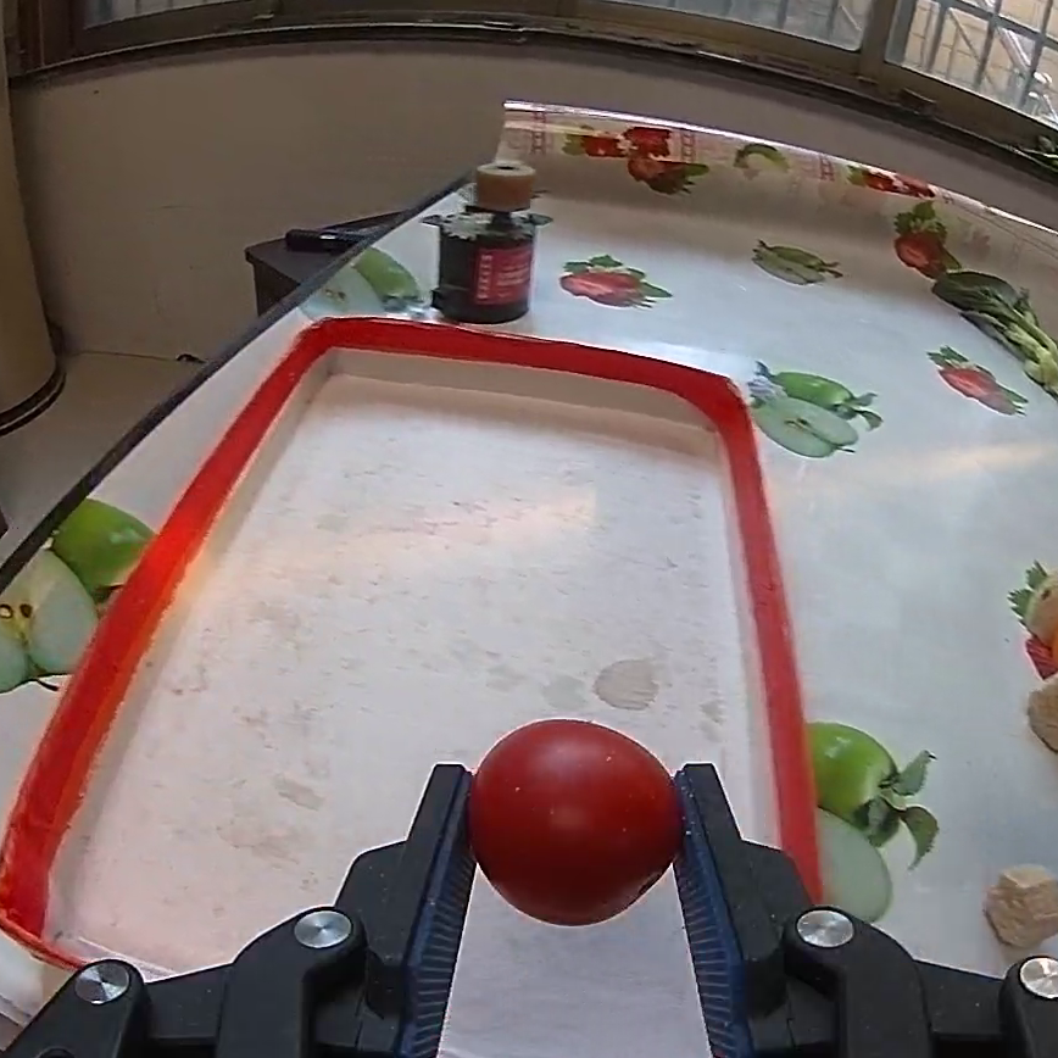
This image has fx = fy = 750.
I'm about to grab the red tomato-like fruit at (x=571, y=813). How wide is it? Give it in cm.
approx. 3.1 centimeters
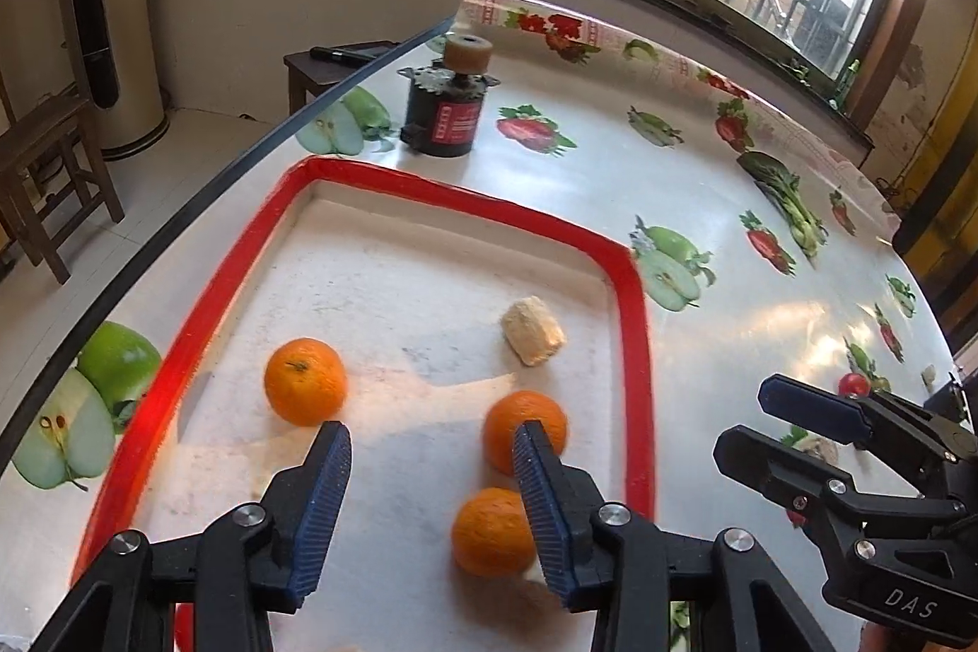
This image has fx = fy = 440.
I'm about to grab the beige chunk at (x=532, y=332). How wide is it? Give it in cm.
approx. 2.5 centimeters
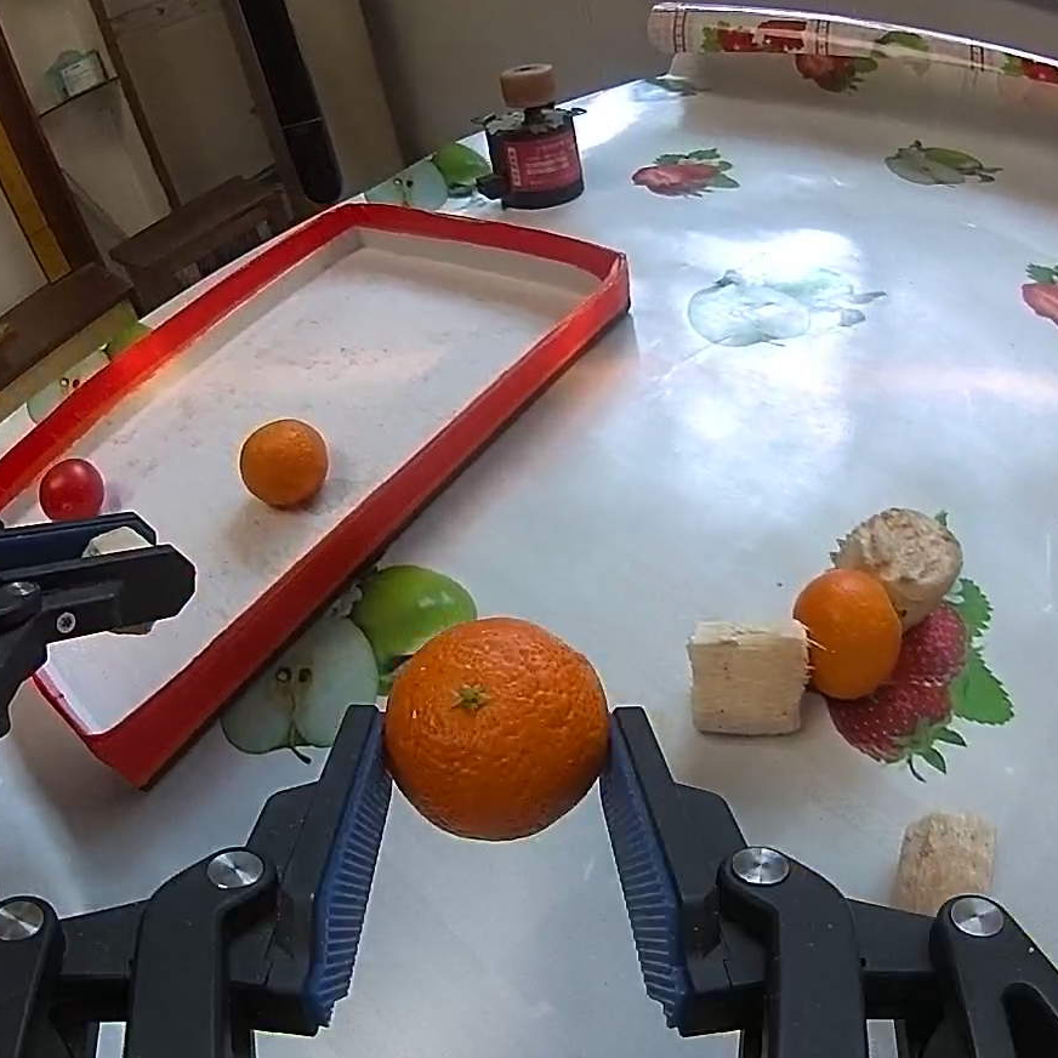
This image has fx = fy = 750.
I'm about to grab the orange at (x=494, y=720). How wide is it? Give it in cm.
approx. 3.4 centimeters
